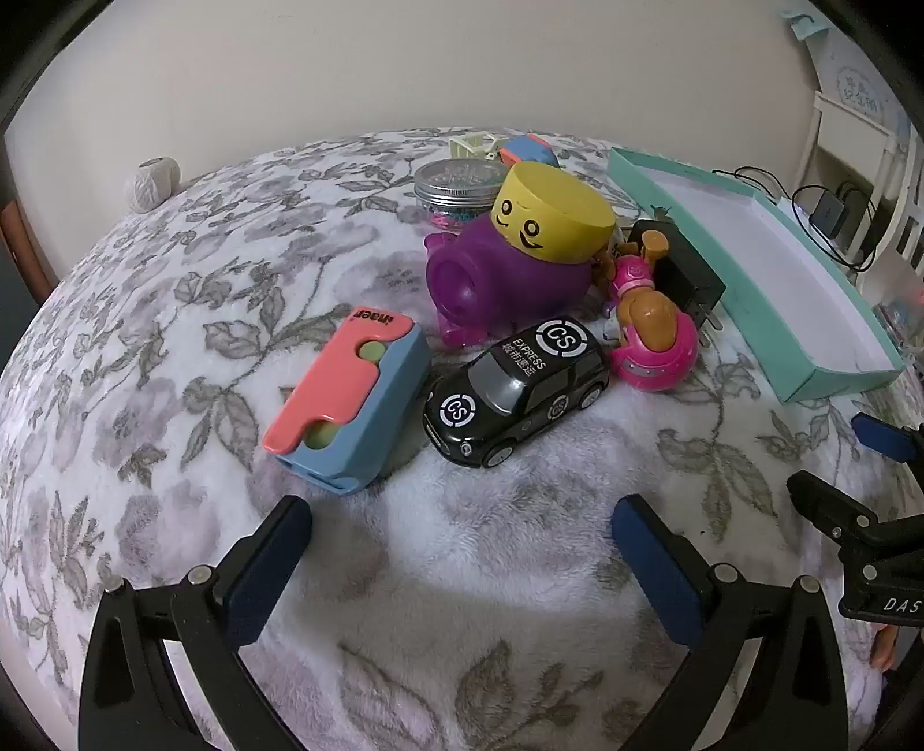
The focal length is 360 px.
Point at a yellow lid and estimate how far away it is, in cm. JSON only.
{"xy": [553, 217], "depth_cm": 10.2}
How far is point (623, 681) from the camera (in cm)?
7.2
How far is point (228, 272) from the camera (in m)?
0.193
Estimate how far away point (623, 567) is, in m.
0.094
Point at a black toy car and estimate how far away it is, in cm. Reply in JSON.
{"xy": [550, 368], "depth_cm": 10.7}
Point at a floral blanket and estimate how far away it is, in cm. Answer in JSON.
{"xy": [454, 606], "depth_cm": 9.0}
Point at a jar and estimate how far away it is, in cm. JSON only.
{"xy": [454, 191], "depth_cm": 18.0}
